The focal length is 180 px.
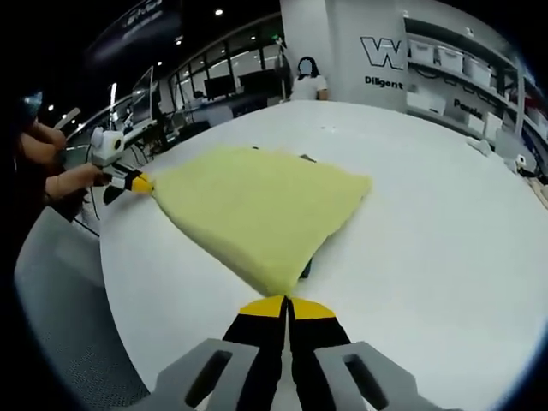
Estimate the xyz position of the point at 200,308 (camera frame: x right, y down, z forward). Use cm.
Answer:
(-7.4, 8.4, 13.3)

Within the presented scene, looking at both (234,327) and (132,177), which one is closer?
(234,327)

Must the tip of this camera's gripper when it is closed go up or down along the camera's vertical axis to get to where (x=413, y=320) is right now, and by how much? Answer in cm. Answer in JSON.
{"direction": "down", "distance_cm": 3.1}

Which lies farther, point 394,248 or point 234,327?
point 394,248

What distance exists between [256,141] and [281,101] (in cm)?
211.7

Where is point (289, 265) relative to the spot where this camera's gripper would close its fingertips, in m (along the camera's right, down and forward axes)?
(-0.007, -0.013, 0.018)

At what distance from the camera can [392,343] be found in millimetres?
92

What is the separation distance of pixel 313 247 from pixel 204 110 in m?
2.651

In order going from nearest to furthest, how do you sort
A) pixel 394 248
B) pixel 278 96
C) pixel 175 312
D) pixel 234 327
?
pixel 234 327 → pixel 175 312 → pixel 394 248 → pixel 278 96

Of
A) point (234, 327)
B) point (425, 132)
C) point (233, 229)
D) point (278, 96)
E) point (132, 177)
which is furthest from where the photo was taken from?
point (278, 96)

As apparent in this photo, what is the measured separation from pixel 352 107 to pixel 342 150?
608 mm

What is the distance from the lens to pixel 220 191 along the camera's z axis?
249mm

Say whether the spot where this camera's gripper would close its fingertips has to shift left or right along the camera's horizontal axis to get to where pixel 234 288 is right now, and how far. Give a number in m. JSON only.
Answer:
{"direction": "left", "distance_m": 0.056}

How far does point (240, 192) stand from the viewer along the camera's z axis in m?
0.238

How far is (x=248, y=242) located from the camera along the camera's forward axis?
17.1cm

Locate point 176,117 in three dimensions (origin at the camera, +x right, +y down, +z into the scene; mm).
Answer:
(-3053, -2758, 3941)

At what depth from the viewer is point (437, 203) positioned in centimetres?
19.3

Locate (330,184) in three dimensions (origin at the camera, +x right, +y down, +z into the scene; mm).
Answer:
(60, -39, 228)

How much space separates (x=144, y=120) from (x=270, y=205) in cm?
68.5

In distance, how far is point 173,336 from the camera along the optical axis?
0.110 meters

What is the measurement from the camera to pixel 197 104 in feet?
7.850

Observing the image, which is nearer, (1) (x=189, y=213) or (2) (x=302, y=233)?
(2) (x=302, y=233)

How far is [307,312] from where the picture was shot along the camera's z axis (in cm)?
8.5

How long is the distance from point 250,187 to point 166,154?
19.31 inches

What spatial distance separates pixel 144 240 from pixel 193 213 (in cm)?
9.4

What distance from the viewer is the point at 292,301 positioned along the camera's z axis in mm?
99

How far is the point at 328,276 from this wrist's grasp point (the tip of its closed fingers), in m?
0.033
